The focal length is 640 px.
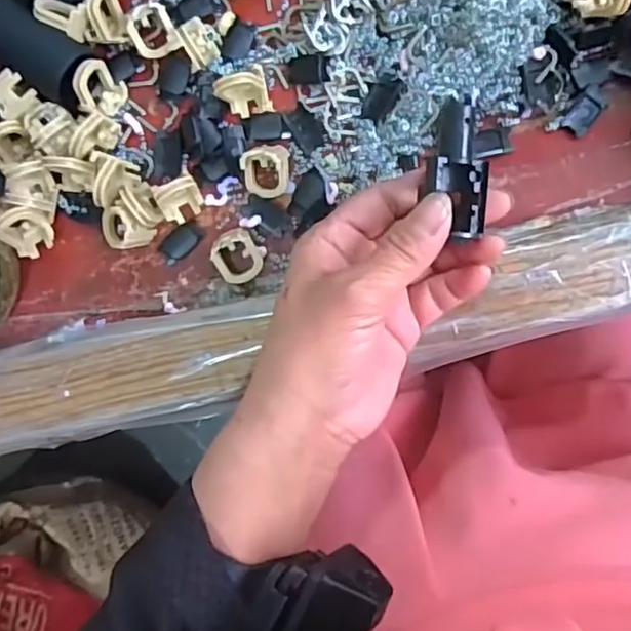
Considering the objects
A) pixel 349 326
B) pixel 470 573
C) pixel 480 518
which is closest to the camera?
pixel 349 326

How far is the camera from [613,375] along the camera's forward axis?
1.281 ft

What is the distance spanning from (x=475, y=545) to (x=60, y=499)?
70.4 centimetres

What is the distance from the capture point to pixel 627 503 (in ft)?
1.000

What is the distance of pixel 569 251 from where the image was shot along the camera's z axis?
0.937ft

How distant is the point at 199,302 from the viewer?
0.317 m

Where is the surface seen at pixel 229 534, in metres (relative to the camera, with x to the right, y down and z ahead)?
(-0.031, 0.079, 0.236)

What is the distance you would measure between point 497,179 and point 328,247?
0.104 metres

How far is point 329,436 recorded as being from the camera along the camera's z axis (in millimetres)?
246

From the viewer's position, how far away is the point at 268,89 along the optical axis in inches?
12.20

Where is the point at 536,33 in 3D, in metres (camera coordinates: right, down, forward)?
(0.101, -0.130, 0.287)

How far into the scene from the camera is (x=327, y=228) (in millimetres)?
257

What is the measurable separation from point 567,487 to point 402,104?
0.201 metres

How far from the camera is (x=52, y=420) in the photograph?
0.312 meters

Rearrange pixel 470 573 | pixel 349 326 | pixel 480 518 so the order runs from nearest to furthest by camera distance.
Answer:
1. pixel 349 326
2. pixel 470 573
3. pixel 480 518

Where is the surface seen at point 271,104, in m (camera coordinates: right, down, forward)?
(-0.022, -0.106, 0.311)

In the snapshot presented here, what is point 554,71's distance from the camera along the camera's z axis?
291mm

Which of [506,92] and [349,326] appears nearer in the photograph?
[349,326]

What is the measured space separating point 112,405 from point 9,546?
606 mm

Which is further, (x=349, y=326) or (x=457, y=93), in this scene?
(x=457, y=93)

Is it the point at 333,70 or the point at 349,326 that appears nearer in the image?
the point at 349,326

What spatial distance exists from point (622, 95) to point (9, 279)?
0.305 metres

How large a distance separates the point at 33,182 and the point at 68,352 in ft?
0.287
